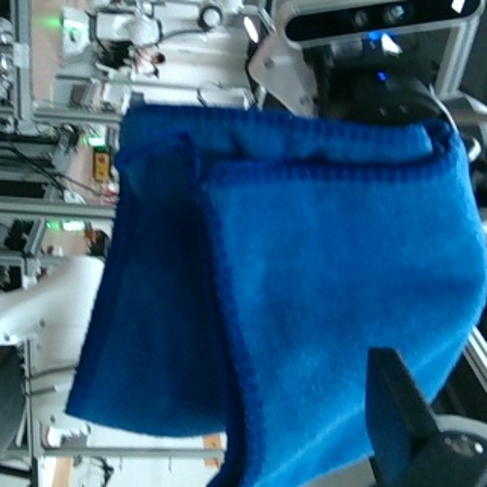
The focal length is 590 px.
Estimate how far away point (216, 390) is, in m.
0.198
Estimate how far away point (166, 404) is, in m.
0.198
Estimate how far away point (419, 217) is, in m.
0.203
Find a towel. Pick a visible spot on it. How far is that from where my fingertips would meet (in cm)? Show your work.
Where the fingertips would meet: pixel (193, 382), depth ≈ 16.4 cm
Towel: pixel (284, 245), depth ≈ 18.6 cm
Forward = object depth − fingertip depth = 18.6 − 16.4 = 2.2 cm
Right of the fingertips ≈ 2.7 cm
Down from the fingertips ≈ -3.5 cm
Distance = √(forward² + right² + down²) = √(2.2² + 2.7² + (-3.5)²) = 4.9 cm
